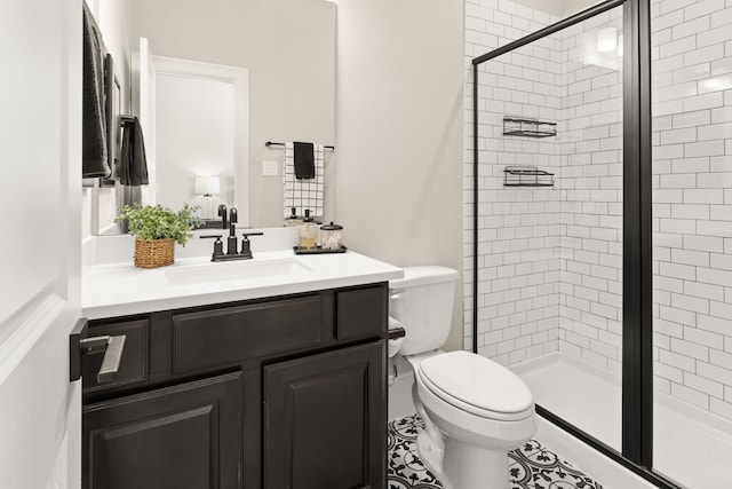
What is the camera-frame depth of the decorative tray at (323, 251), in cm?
189.2
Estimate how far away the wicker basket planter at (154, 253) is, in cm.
153.6
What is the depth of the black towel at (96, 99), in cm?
98.5
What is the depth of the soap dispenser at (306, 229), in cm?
191.5
